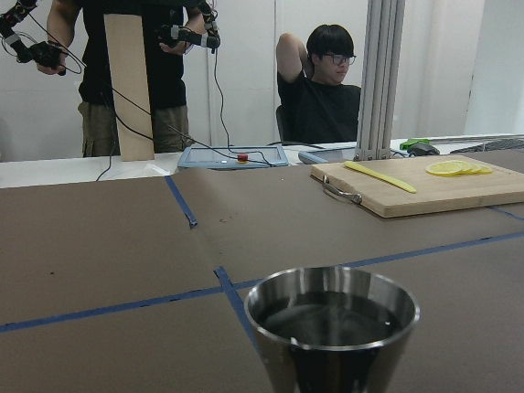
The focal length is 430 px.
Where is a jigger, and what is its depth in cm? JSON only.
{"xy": [332, 326], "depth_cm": 18.7}
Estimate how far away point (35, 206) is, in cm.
56.8
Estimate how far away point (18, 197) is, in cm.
59.5
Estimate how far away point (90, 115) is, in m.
1.506
